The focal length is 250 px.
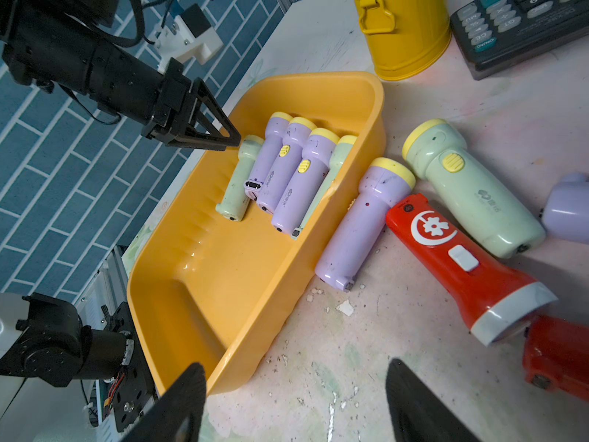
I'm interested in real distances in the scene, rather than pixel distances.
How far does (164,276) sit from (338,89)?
345 millimetres

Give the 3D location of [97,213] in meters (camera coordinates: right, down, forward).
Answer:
(-0.450, -0.016, 0.554)

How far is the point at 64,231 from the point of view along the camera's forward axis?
0.530 m

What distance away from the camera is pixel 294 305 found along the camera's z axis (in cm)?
25.4

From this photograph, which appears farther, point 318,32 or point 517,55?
point 318,32

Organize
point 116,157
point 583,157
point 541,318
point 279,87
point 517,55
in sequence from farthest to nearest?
point 116,157, point 279,87, point 517,55, point 583,157, point 541,318

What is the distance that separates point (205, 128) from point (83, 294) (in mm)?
552

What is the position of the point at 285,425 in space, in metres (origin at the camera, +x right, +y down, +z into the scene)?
(-0.009, 0.176, 0.223)

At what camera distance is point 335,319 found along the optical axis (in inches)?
9.49

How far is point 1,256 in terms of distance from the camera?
47.7 centimetres

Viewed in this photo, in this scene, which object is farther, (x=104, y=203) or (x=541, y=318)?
(x=104, y=203)

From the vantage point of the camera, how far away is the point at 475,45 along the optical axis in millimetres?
261

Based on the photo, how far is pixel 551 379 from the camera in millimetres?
137

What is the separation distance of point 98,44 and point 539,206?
39.8cm

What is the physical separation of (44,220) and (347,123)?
0.626 m

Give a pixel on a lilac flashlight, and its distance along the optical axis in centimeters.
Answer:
[359, 225], 23.0 centimeters

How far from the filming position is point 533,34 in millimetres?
230

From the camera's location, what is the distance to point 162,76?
256 millimetres
